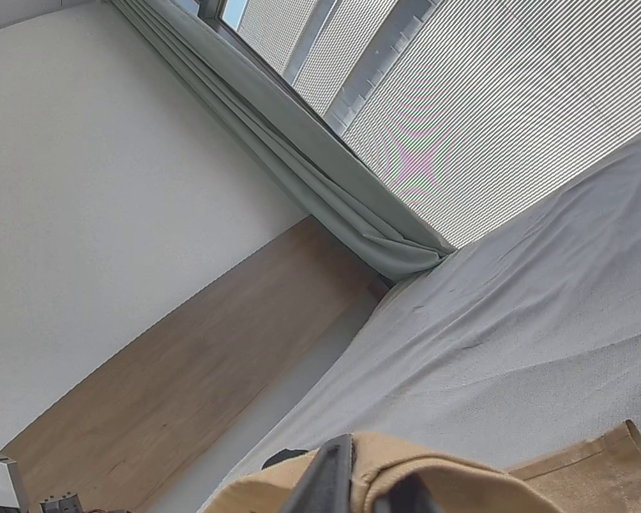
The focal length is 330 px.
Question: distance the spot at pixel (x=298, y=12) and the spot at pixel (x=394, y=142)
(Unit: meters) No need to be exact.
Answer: 0.67 m

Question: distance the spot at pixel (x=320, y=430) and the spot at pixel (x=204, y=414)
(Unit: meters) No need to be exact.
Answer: 0.45 m

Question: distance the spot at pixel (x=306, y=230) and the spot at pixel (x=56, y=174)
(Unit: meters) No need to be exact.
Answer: 1.03 m

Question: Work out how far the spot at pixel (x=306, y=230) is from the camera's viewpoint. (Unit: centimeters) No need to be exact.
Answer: 139 cm

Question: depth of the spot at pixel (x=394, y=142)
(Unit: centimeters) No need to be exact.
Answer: 115 cm

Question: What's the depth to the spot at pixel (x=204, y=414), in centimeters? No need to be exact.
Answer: 91 cm

